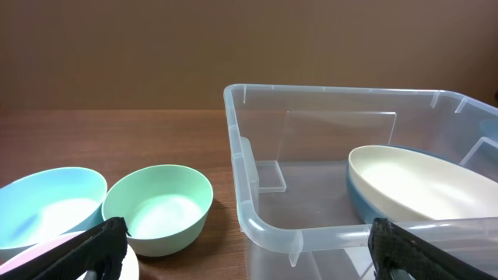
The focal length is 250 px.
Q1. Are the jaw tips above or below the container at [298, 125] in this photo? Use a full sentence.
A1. The jaw tips appear below the container at [298, 125] in the photo.

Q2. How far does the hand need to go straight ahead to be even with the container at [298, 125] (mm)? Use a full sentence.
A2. Measured along the approach axis, the fingertips are short of the container at [298, 125] by 300mm.

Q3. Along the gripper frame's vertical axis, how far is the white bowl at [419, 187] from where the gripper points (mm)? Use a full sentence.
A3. The up/down offset of the white bowl at [419, 187] from the tool axis, in the end effector's frame, is 146mm down.

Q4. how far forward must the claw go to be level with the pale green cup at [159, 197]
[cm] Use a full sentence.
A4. The approach-axis offset between the TCP and the pale green cup at [159, 197] is 20.0cm.

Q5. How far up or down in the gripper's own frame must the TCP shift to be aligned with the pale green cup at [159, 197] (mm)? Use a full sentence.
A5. In the gripper's frame, the vertical correction needed to align with the pale green cup at [159, 197] is 146mm down.

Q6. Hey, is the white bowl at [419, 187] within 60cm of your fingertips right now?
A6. Yes.

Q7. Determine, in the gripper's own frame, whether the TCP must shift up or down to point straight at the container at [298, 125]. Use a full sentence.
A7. To aim directly at the container at [298, 125], the end effector must shift, in its own frame, down.

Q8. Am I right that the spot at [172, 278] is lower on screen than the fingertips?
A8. Yes.

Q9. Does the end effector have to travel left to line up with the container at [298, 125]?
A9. No.

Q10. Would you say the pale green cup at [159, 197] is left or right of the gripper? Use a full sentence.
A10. Horizontally, the pale green cup at [159, 197] is offset from the gripper to the left.

